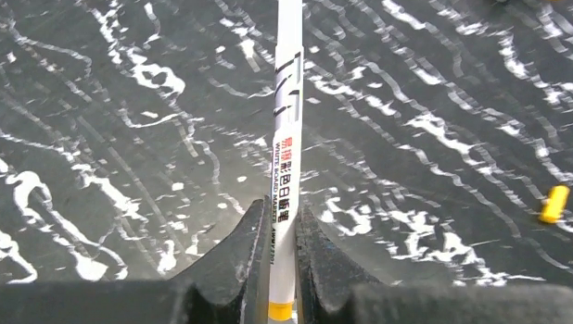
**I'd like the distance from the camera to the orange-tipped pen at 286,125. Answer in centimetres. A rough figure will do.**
about 14 cm

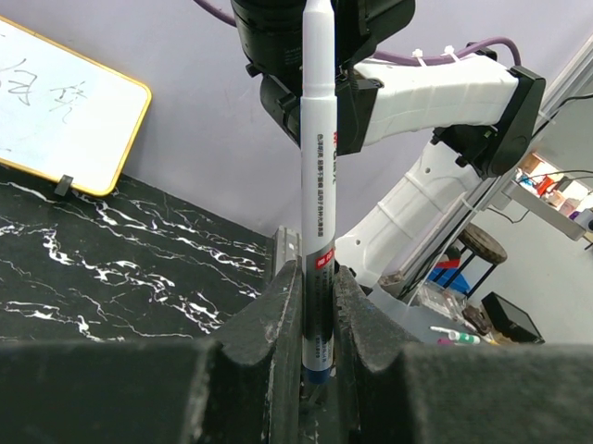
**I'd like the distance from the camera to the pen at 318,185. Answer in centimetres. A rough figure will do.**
about 11 cm

